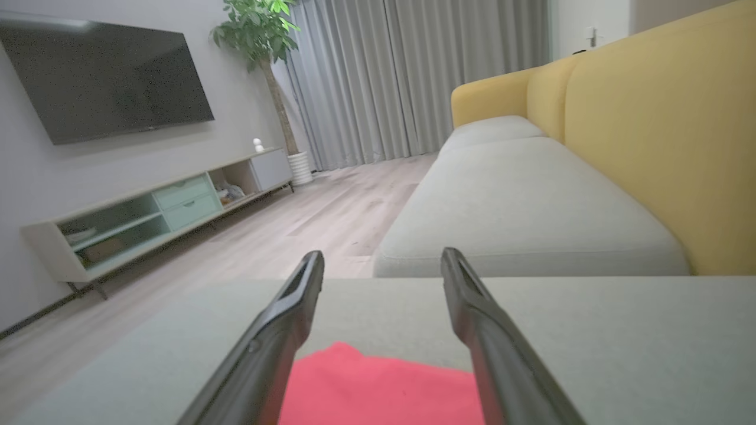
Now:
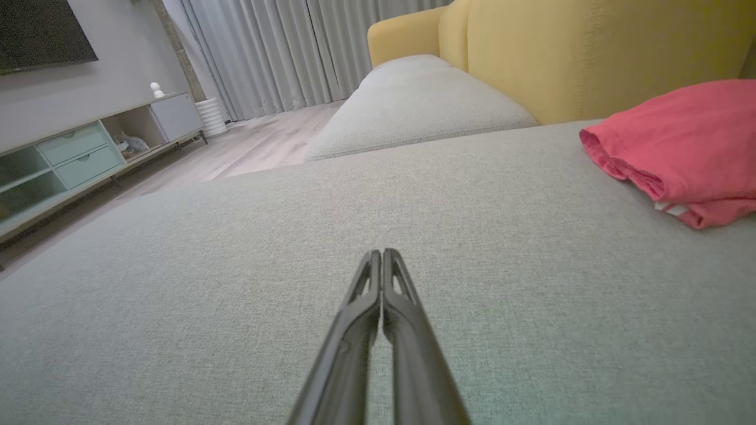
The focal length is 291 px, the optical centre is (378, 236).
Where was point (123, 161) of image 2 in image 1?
[221, 207]
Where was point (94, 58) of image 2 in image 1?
[212, 118]
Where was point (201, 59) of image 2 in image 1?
[298, 118]
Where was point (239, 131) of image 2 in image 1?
[322, 181]
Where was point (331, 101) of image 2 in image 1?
[409, 156]
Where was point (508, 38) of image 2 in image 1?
[629, 123]
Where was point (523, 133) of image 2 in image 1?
[689, 308]
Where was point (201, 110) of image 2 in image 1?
[292, 162]
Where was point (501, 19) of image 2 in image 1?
[618, 100]
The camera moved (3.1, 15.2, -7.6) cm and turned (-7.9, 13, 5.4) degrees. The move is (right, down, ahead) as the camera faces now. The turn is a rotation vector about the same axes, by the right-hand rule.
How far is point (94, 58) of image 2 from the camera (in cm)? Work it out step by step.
Match in image 1: (212, 118)
Lens distortion: too large to triangulate
Depth by eye ≈ 206.1 cm
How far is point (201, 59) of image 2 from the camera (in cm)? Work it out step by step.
Match in image 1: (298, 118)
Lens distortion: small
With the camera's turn undone = (298, 118) rotated by (7.9, -13, -5.4) degrees = (196, 66)
Parallax in y = 66 − 59 = 7 px, too small to triangulate
Depth by eye ≈ 337.3 cm
